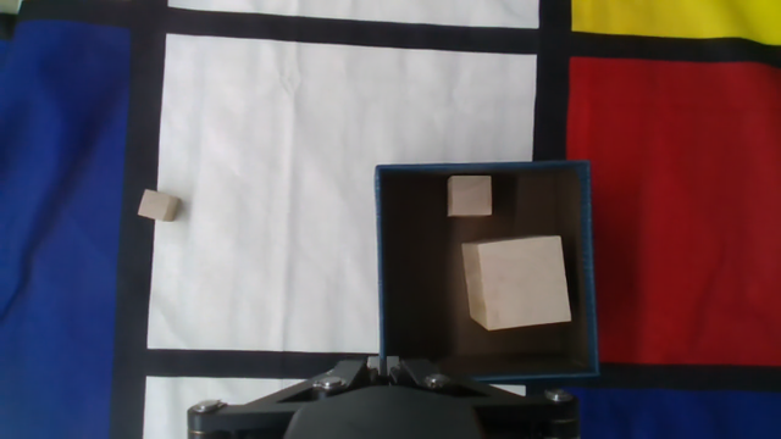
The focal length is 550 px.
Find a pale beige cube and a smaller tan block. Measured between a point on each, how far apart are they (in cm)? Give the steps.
Pale beige cube: at (516, 283), depth ≈ 37.6 cm
Smaller tan block: at (470, 194), depth ≈ 41.0 cm
Offset across the image ≈ 6.8 cm
Depth offset = 41.0 − 37.6 = 3.4 cm
Distance = √(offset across the image² + depth offset²) = √(6.8² + 3.4²) = 7.6 cm
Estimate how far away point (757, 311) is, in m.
0.450
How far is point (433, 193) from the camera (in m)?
0.434
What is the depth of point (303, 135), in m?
0.436
